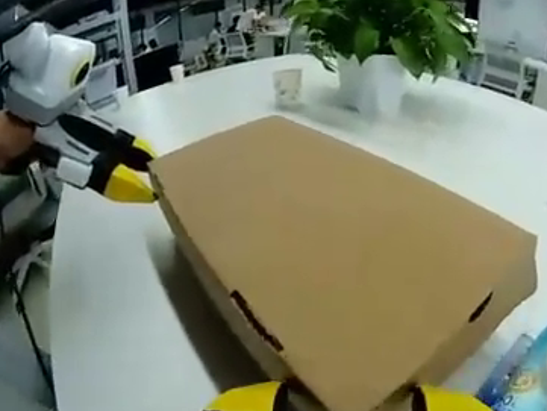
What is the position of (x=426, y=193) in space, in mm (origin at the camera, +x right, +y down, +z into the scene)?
(92, -9, 178)

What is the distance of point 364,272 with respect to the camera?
13.5cm

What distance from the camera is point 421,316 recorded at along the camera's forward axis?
10.9cm

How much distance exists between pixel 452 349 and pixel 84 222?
0.478m

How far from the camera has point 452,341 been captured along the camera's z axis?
101mm

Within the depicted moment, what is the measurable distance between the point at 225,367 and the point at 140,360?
0.075 m

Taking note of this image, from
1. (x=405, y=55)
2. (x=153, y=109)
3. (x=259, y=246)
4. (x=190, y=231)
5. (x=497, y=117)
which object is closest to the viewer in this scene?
(x=259, y=246)

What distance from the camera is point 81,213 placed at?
1.459 feet

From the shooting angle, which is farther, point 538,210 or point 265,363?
point 538,210

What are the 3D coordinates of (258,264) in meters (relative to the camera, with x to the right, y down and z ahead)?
(-0.008, 0.028, 0.152)

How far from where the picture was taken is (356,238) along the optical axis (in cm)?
15.5

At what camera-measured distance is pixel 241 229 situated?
17.9 cm

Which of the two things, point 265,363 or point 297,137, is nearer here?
point 265,363

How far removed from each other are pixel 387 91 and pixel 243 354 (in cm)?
57.0

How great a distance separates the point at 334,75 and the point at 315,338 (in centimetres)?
106.9

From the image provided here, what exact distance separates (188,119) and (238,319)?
2.292 ft

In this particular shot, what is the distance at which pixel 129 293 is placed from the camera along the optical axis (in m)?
0.284

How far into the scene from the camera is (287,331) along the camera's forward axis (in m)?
0.118

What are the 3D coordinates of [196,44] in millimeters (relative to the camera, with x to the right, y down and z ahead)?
(-1590, -2985, 5381)

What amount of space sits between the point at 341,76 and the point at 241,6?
20.654 ft

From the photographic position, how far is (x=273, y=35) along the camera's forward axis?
5.045 m

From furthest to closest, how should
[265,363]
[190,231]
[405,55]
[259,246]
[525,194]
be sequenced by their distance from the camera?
[405,55], [525,194], [190,231], [259,246], [265,363]

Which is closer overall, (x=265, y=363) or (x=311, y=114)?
(x=265, y=363)
